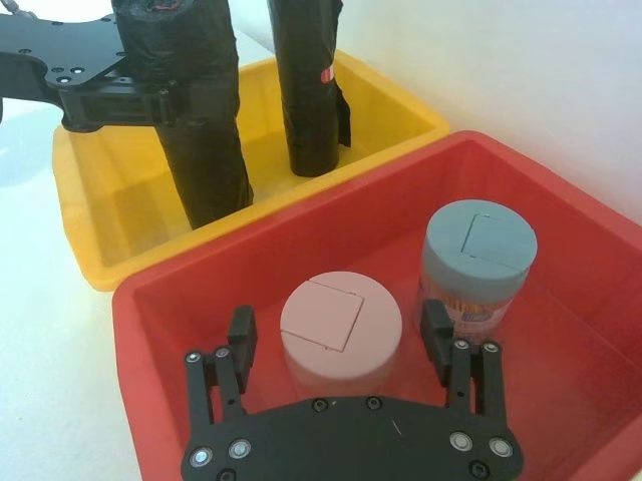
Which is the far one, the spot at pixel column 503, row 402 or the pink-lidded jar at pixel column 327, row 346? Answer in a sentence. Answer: Of the spot at pixel column 503, row 402 and the pink-lidded jar at pixel column 327, row 346, the one with the larger depth is the pink-lidded jar at pixel column 327, row 346.
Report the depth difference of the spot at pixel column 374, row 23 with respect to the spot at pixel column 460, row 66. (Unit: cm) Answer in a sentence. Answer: The depth of the spot at pixel column 374, row 23 exceeds that of the spot at pixel column 460, row 66 by 5.8 centimetres.
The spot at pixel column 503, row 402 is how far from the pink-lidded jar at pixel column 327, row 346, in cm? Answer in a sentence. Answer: The spot at pixel column 503, row 402 lies at a distance from the pink-lidded jar at pixel column 327, row 346 of about 6.3 centimetres.
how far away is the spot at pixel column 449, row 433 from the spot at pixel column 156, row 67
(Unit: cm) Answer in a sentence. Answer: From the spot at pixel column 156, row 67 to the spot at pixel column 449, row 433 it is 19.4 centimetres.
